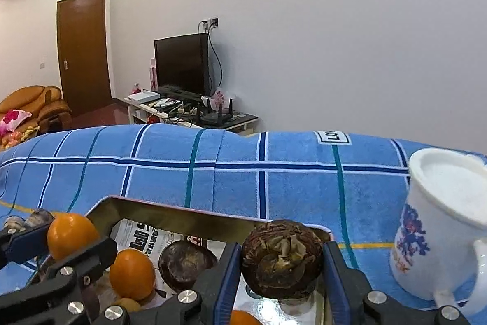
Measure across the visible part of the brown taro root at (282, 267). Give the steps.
Physical size ≈ 3.7 cm
Edge pixels: (282, 219), (282, 299)
Size in the image = 299 − 219 = 80 px
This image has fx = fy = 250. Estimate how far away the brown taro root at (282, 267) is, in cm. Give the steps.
Depth = focal length × physical size / size in the image = 250 × 3.7 / 80 = 11.6 cm
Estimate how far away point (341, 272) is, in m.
0.090
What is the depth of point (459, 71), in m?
0.743
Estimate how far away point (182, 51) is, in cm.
157.3
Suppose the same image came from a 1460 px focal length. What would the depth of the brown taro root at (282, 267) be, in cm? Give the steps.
Depth = focal length × physical size / size in the image = 1460 × 3.7 / 80 = 67.5 cm
